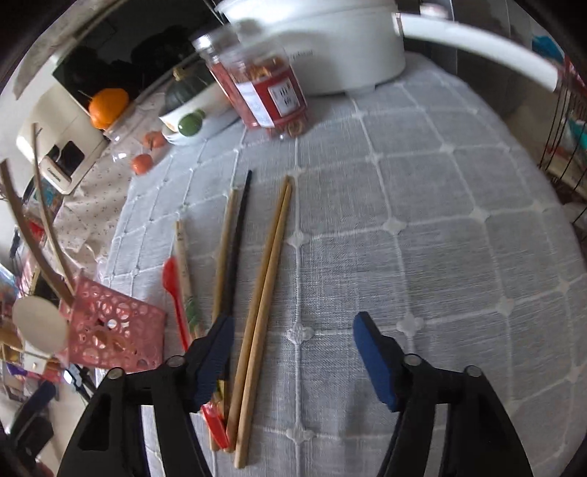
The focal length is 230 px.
Not the pixel distance, the real one: how far is the surface at (350, 171) from the surface at (347, 233)? I need it in cm. Use a full sentence. Answer: The actual distance between the surface at (350, 171) and the surface at (347, 233) is close to 5.9 centimeters.
Give the depth of the surface at (203, 148) relative to the camera. I need it in cm. Use a full sentence. Answer: Looking through the camera, the surface at (203, 148) is about 28.2 centimeters away.
Can you tell if the surface at (318, 397) is closer to the camera than the surface at (350, 171)? True or false? Answer: True
distance camera the surface at (323, 372)
I need it in cm. Use a full sentence. Answer: From the look of it, the surface at (323, 372) is 12.8 centimeters from the camera.
How far does the surface at (347, 233) lie from the point of view of this shot? I need it in cm. Use a full sentence. Answer: Measured from the camera, the surface at (347, 233) is 15.9 centimeters away.
Can you tell how far the surface at (115, 315) is from the camera? I need it in cm. Use a full sentence. Answer: From the viewpoint of this photo, the surface at (115, 315) is 13.7 centimeters away.
What's the distance to the surface at (131, 255) from the camera position? I need it in cm. Use a full sentence. Answer: The surface at (131, 255) sits 24.9 centimeters from the camera.
